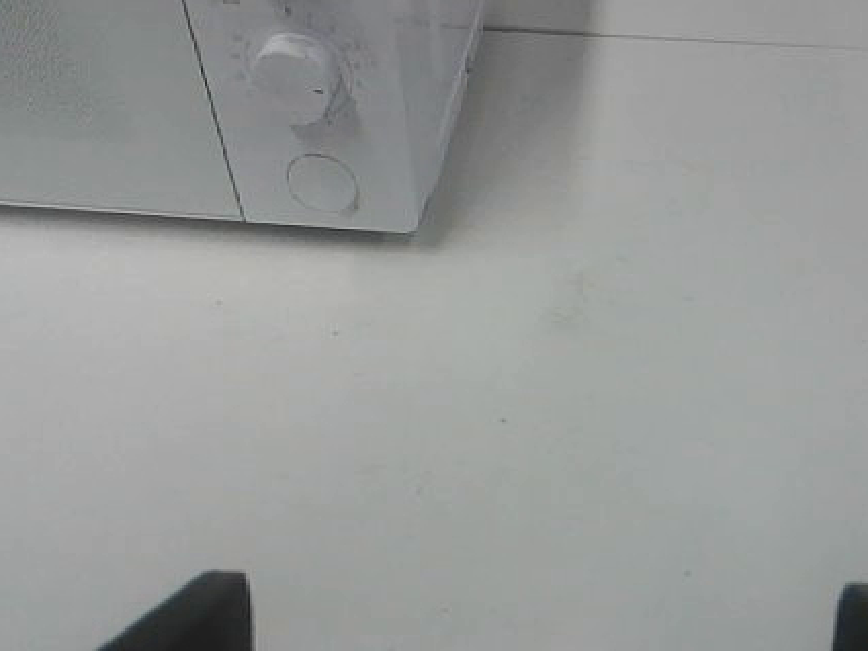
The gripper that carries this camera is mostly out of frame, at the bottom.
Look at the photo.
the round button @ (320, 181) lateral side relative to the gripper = left
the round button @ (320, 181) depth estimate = 0.51 m
